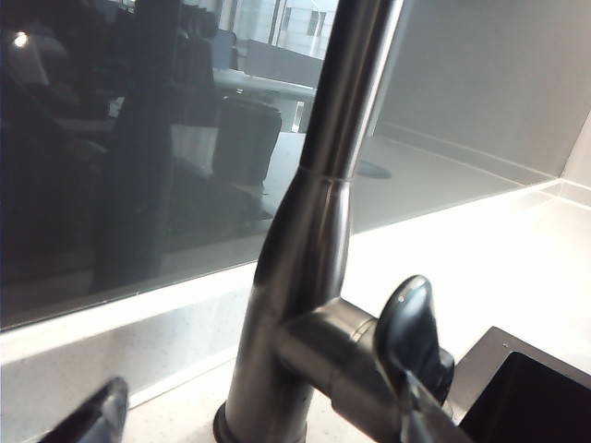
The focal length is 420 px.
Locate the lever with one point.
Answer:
[416, 333]

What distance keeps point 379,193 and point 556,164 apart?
879 mm

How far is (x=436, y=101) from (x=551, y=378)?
280 mm

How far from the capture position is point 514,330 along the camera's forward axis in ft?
1.32

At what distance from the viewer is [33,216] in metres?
0.17

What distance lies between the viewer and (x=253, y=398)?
0.640 feet

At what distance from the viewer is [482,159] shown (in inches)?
24.66

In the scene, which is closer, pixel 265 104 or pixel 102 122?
pixel 102 122

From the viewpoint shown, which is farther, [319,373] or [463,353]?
[463,353]

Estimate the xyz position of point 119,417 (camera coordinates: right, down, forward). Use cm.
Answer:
(-4.0, 4.3, 9.2)

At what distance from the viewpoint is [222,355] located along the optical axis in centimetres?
26.6

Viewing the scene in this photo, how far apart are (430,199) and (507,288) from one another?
13.8 centimetres

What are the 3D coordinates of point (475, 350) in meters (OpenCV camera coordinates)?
(0.141, 0.105, 0.345)

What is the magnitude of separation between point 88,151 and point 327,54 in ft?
0.35

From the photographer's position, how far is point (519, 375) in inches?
13.66

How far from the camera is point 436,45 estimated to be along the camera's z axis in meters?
0.40

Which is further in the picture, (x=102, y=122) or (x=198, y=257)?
(x=198, y=257)

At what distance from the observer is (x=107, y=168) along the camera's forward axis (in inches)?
7.44
